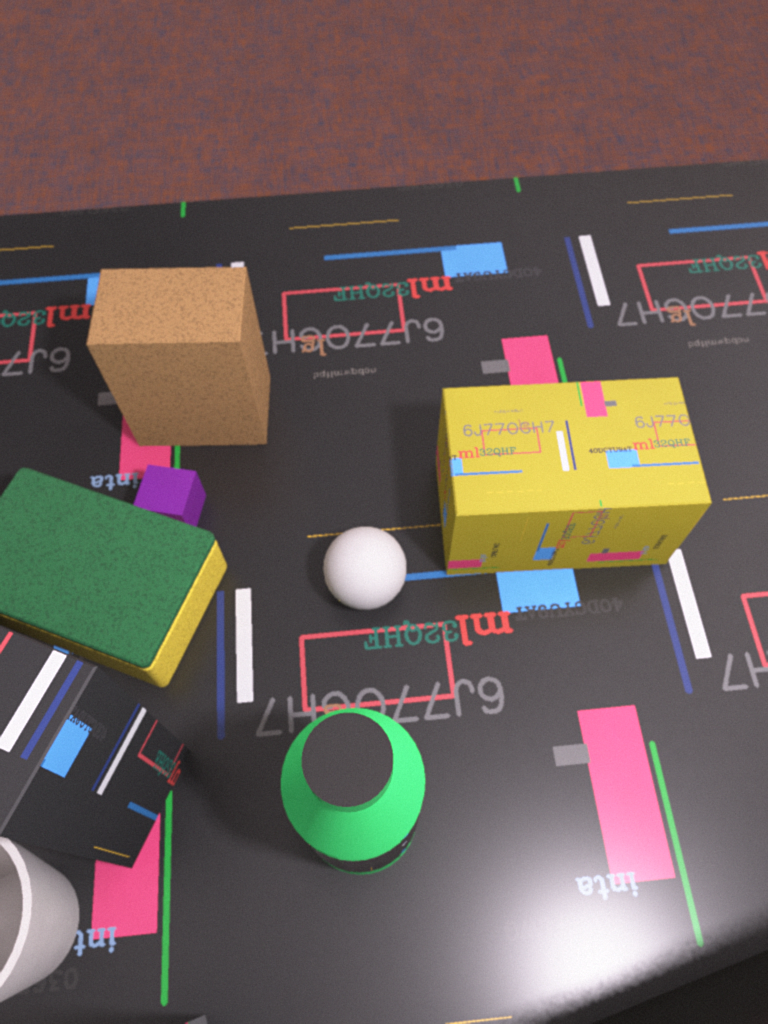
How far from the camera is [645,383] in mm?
412

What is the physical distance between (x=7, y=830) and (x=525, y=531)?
25.2 cm

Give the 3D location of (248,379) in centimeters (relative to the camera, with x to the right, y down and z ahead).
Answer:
(-7.1, -6.9, 42.6)

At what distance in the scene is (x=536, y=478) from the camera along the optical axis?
387 millimetres

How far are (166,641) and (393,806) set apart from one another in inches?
6.32

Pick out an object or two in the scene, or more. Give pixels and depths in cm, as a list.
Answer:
- block (172, 493): 43.7 cm
- ball (365, 568): 40.1 cm

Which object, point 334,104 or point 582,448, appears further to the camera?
point 334,104

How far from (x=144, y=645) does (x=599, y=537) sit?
0.749 feet

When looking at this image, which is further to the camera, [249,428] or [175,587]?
[249,428]

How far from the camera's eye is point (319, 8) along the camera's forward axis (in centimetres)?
172.3

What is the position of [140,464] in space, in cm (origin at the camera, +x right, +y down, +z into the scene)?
(-14.2, -2.8, 47.7)

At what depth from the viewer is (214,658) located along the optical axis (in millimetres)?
423

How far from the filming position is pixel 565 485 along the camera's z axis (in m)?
0.386

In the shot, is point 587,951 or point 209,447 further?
point 209,447

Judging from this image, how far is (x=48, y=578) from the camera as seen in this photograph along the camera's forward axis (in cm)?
40.2

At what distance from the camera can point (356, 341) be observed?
0.517 meters

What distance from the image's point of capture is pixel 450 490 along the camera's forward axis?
1.308 ft

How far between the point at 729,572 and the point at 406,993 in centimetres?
26.6
